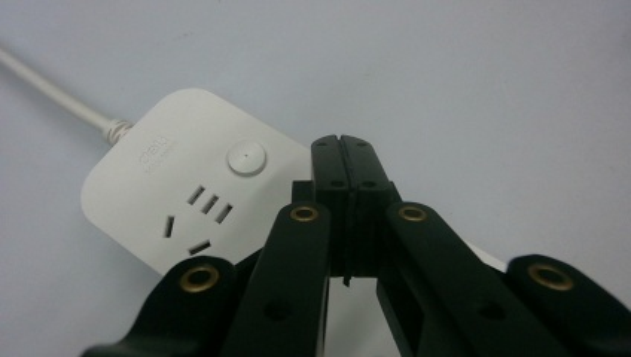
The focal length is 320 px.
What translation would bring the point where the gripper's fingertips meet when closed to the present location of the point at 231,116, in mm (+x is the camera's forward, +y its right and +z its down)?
(21, -44, -27)

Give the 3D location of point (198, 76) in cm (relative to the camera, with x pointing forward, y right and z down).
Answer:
(17.6, -6.4, -5.6)

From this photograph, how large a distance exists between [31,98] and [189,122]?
0.342ft

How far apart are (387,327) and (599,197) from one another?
13.5 centimetres

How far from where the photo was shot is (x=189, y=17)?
0.630ft

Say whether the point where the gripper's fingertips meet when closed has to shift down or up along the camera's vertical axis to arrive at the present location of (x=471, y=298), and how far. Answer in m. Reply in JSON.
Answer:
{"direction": "down", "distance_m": 0.018}

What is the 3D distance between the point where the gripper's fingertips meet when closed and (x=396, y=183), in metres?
0.05

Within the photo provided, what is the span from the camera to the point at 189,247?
0.11 m

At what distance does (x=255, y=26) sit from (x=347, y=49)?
5.7cm

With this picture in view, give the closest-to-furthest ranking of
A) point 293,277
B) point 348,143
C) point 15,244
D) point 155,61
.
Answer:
point 293,277, point 348,143, point 15,244, point 155,61

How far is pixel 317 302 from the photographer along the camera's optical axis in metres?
0.05

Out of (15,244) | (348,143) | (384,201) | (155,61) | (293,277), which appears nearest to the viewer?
(293,277)

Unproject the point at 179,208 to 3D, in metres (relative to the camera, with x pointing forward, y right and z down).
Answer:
(0.117, -0.050, 0.011)

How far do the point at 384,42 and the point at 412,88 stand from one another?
3.6 cm

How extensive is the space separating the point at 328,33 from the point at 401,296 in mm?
166

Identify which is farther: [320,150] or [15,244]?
[15,244]

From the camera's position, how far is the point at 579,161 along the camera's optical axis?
16.7cm

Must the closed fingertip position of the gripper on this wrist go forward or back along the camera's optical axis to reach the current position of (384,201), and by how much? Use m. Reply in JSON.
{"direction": "back", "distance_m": 0.030}

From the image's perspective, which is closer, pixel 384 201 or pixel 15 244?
pixel 384 201

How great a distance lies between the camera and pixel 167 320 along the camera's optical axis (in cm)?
5.1

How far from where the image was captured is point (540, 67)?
0.622 feet

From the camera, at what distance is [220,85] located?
0.572 ft

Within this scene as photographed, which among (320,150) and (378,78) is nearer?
(320,150)

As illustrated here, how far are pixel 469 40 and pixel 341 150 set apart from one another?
0.486 feet

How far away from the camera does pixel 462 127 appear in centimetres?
17.1

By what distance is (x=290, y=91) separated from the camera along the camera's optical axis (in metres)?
0.17

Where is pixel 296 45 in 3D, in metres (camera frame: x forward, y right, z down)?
(0.188, -0.011, -0.078)
